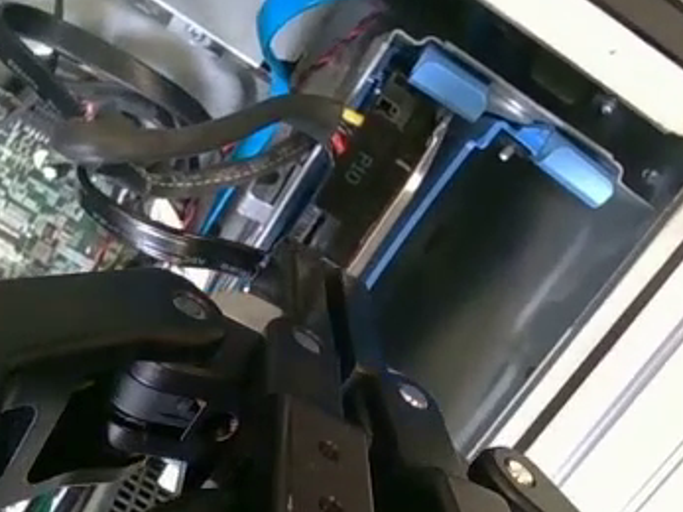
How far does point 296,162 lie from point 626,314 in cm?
8.0

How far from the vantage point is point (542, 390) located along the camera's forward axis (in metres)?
0.17

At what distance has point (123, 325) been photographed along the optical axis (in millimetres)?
98

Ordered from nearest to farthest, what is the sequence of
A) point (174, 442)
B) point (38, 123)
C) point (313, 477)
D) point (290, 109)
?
point (313, 477)
point (174, 442)
point (290, 109)
point (38, 123)

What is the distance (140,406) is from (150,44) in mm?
228

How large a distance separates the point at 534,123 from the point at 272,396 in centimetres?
10.4

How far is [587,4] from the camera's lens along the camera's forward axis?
151 millimetres

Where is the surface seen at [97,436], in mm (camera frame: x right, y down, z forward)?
(-34, 25, 104)

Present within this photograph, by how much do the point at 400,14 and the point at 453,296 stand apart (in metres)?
0.11

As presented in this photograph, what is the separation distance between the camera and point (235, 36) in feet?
0.71

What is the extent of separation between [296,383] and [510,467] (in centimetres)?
3.8

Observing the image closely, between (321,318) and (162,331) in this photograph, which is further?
(321,318)

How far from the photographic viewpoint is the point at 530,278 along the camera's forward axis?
0.716 feet

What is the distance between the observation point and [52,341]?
88 mm

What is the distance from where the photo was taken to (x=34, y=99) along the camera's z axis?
28.7 centimetres

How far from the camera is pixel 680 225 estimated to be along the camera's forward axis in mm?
164

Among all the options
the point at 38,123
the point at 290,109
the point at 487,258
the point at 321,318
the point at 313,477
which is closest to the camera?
the point at 313,477

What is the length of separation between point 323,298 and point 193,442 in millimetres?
43

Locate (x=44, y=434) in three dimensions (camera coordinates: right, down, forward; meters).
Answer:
(-0.037, 0.022, 0.093)

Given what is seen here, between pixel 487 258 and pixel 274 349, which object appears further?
pixel 487 258

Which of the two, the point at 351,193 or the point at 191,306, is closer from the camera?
the point at 191,306

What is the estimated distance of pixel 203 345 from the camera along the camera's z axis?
0.11 meters

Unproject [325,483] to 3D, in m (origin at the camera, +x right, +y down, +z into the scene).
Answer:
(-0.002, 0.026, 0.086)
